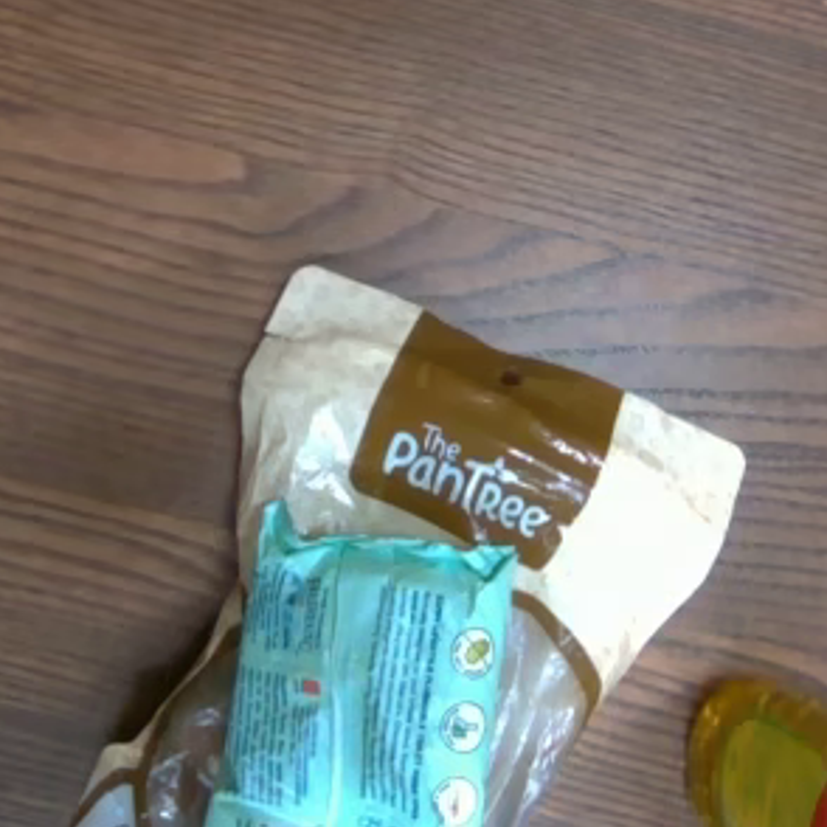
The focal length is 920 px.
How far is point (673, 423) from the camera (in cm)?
28.6
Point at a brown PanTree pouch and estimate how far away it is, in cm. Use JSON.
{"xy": [423, 434], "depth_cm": 27.0}
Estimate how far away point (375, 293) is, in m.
0.296
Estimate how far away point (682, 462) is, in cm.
28.1
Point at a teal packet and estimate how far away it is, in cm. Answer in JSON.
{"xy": [358, 741], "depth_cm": 24.2}
